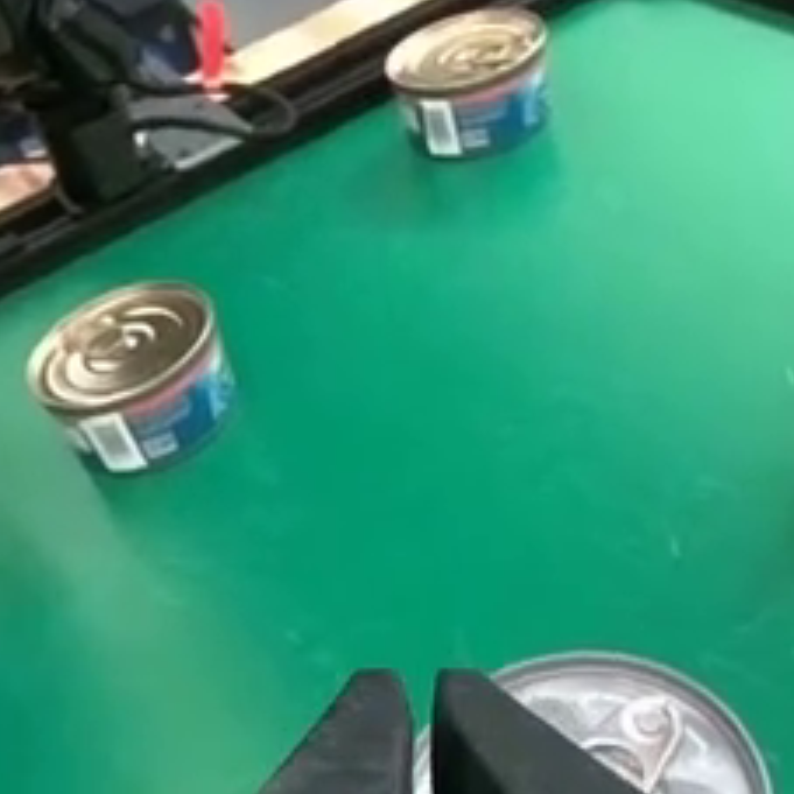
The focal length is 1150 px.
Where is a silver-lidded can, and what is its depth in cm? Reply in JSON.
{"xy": [131, 379], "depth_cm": 47.8}
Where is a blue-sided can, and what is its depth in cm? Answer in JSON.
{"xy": [463, 68], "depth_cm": 59.3}
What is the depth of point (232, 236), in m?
0.628
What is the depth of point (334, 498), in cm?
45.0
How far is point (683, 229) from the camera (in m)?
0.512
